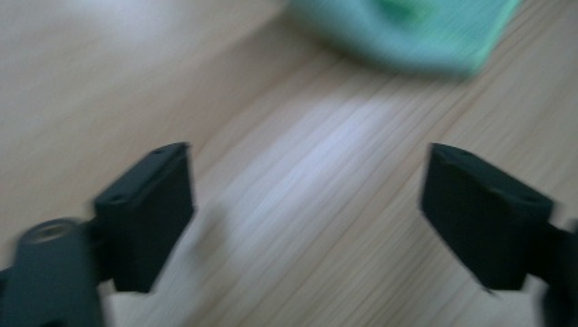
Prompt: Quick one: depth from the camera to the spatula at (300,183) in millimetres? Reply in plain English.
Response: I don't see the spatula anywhere in the frame.

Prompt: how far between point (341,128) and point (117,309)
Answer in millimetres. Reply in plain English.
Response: Measured point to point, point (341,128) and point (117,309) are 116mm apart.

